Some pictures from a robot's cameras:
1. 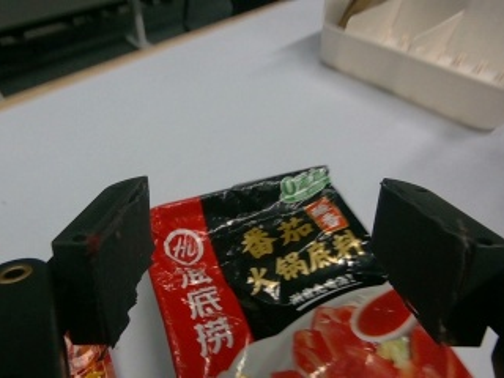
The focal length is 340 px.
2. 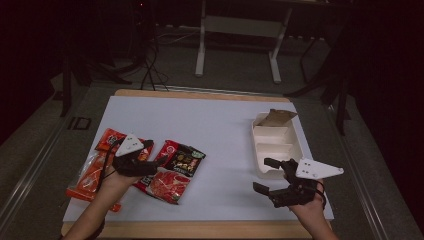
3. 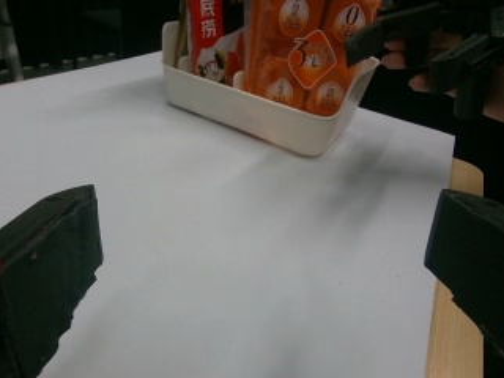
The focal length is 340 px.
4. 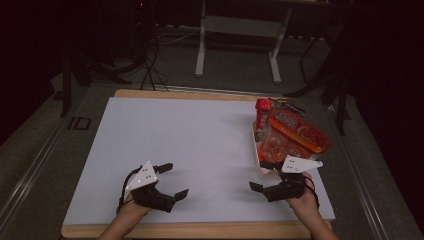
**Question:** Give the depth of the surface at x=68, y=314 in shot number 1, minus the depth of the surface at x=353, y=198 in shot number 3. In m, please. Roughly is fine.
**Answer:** -0.26 m

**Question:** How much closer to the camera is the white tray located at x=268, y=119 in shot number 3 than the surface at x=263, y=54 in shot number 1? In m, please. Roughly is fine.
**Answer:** 0.09 m

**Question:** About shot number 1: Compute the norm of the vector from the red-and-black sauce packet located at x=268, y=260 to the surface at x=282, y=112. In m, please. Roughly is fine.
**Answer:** 0.19 m

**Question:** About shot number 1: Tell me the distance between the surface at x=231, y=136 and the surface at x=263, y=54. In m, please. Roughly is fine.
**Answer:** 0.18 m

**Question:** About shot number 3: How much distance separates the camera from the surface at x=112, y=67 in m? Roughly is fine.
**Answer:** 0.52 m

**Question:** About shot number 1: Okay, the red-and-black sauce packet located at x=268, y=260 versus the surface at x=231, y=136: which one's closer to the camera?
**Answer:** The red-and-black sauce packet located at x=268, y=260

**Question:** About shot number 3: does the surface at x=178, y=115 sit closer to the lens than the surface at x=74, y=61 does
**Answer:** Yes

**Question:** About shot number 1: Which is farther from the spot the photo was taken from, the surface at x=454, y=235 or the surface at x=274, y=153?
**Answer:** The surface at x=274, y=153

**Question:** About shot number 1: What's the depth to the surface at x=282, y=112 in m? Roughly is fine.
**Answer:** 0.36 m

